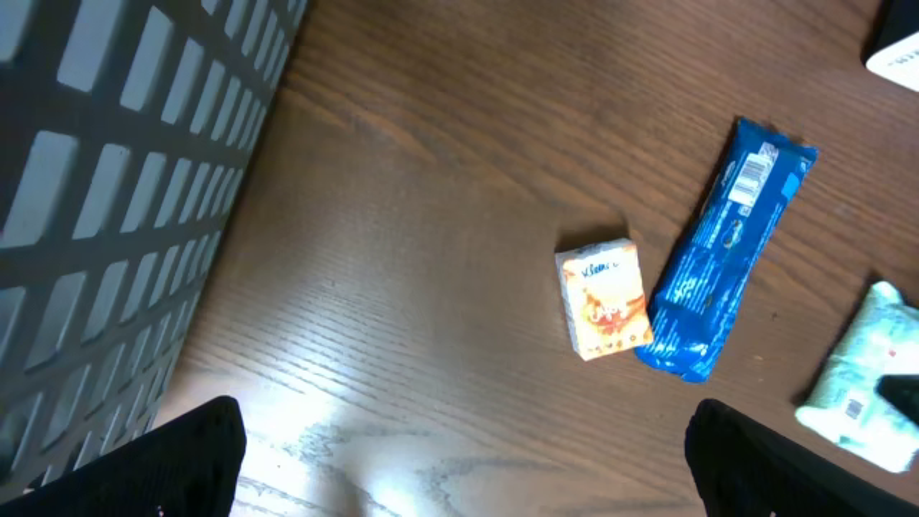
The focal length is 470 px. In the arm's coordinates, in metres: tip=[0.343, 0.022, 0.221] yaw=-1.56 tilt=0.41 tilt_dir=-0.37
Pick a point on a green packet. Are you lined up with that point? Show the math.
Green packet: pixel (850, 415)
Where the gripper would land: (408, 283)
Error right in the image ≈ 0.342 m
Error up in the image ≈ -0.106 m
Image right, in the arm's axes = (cos(yaw), sin(yaw)) = (cos(-1.56), sin(-1.56)) = (0.011, -1.000)
Image up, in the arm's axes = (-sin(yaw), cos(yaw)) = (1.000, 0.011)
Move = error right × image right + error up × image up = 0.342 × (0.011, -1.000) + (-0.106) × (1.000, 0.011) = (-0.102, -0.343) m
Target = tip + move = (0.343, 0.022) + (-0.102, -0.343) = (0.241, -0.321) m
Distance to move = √((-0.102)² + (-0.343)²) = 0.358 m
Lined up (within 0.02 m)? 0.358 ≥ 0.02, so no
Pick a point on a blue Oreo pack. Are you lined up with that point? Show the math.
Blue Oreo pack: pixel (694, 308)
Where the gripper would land: (408, 283)
Error right in the image ≈ 0.201 m
Error up in the image ≈ -0.017 m
Image right, in the arm's axes = (cos(yaw), sin(yaw)) = (cos(-1.56), sin(-1.56)) = (0.011, -1.000)
Image up, in the arm's axes = (-sin(yaw), cos(yaw)) = (1.000, 0.011)
Move = error right × image right + error up × image up = 0.201 × (0.011, -1.000) + (-0.017) × (1.000, 0.011) = (-0.015, -0.201) m
Target = tip + move = (0.343, 0.022) + (-0.015, -0.201) = (0.328, -0.179) m
Distance to move = √((-0.015)² + (-0.201)²) = 0.202 m
Lined up (within 0.02 m)? 0.202 ≥ 0.02, so no
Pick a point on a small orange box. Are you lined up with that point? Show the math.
Small orange box: pixel (598, 267)
Where the gripper would land: (408, 283)
Error right in the image ≈ 0.124 m
Error up in the image ≈ 0.013 m
Image right, in the arm's axes = (cos(yaw), sin(yaw)) = (cos(-1.56), sin(-1.56)) = (0.011, -1.000)
Image up, in the arm's axes = (-sin(yaw), cos(yaw)) = (1.000, 0.011)
Move = error right × image right + error up × image up = 0.124 × (0.011, -1.000) + 0.013 × (1.000, 0.011) = (0.014, -0.124) m
Target = tip + move = (0.343, 0.022) + (0.014, -0.124) = (0.357, -0.102) m
Distance to move = √(0.014² + (-0.124)²) = 0.125 m
Lined up (within 0.02 m)? 0.125 ≥ 0.02, so no
